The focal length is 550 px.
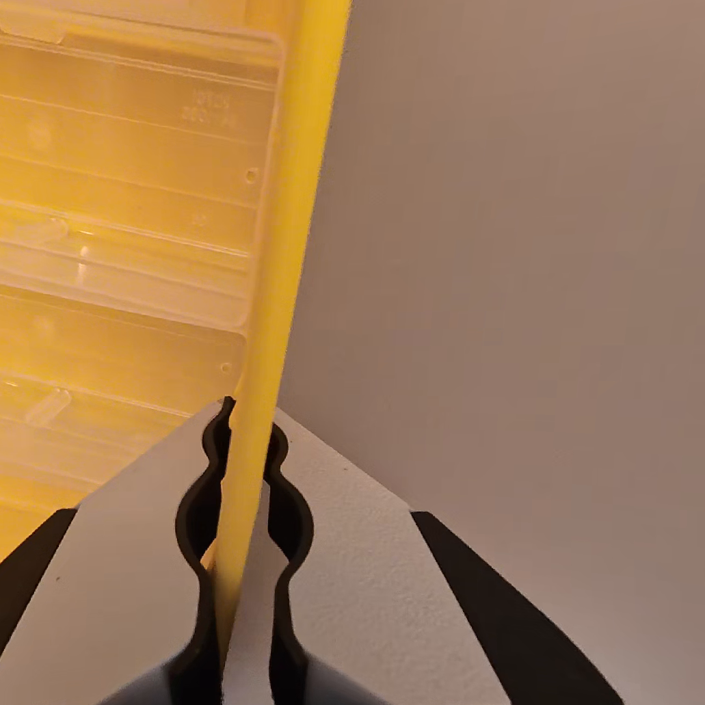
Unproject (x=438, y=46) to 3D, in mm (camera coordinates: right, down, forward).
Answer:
(20, -79, 171)

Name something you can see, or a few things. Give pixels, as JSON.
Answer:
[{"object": "clear drawers", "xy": [20, 164]}]

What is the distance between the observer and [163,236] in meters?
0.168

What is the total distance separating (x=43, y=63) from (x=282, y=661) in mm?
167

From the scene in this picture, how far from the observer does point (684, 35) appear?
0.562 ft

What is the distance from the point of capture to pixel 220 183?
16.3 cm

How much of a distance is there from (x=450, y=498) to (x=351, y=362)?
2.68 inches

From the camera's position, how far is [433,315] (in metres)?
0.197

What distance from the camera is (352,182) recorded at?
0.183 m

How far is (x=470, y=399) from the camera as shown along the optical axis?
0.677 feet

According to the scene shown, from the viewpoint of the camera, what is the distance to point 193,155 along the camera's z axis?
161 millimetres

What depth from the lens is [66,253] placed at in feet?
0.554

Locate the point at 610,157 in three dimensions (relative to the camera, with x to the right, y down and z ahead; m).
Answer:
(0.067, -0.051, 0.181)

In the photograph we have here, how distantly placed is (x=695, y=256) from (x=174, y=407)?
165 millimetres
